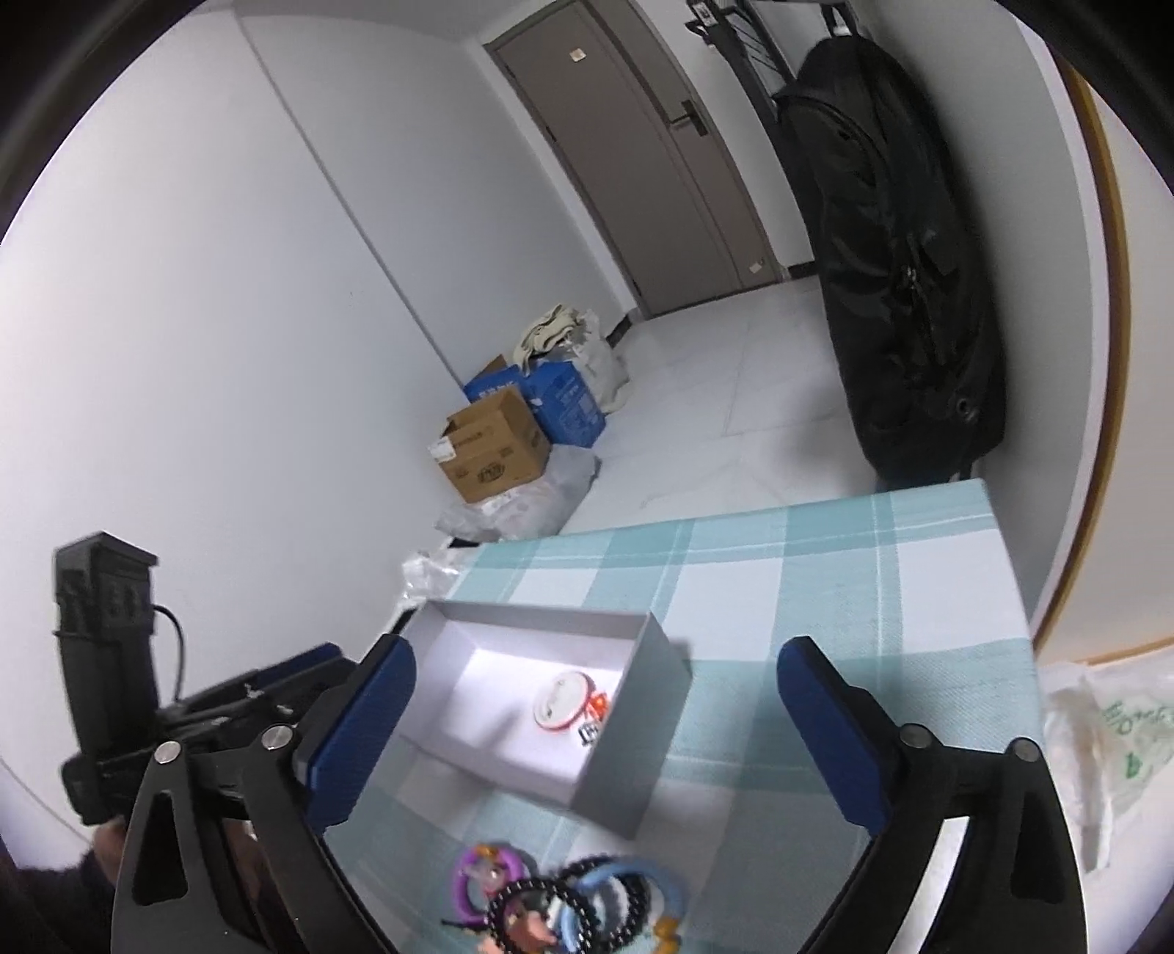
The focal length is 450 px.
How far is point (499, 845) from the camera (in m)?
0.19
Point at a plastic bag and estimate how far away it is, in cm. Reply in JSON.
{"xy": [532, 511], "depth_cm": 114.0}
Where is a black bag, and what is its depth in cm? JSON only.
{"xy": [899, 256], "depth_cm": 24.3}
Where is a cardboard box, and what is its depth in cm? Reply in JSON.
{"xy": [556, 392], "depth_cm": 135.8}
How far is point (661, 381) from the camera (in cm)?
167.5
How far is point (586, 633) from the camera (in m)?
0.24
